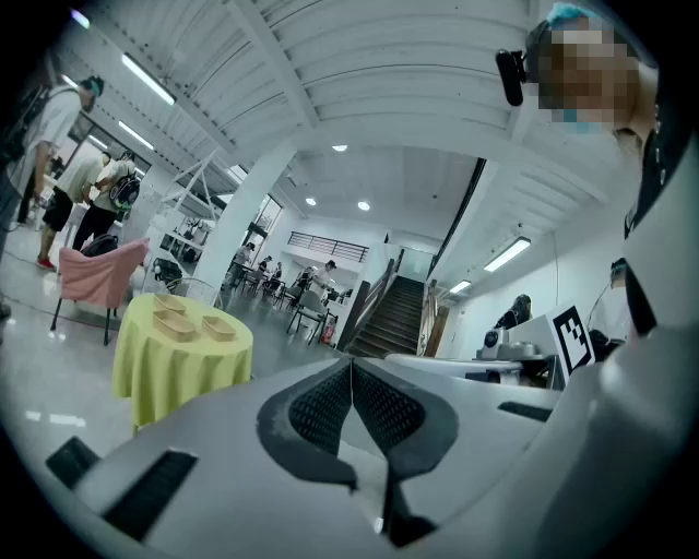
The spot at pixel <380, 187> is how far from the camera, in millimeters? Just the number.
5709
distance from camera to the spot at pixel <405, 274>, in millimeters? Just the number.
7020
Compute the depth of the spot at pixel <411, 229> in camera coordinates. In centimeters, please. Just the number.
716
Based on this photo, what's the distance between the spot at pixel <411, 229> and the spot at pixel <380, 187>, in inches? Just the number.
99
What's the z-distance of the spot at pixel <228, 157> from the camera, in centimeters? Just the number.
226
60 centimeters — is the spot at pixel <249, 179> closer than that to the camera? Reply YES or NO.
NO
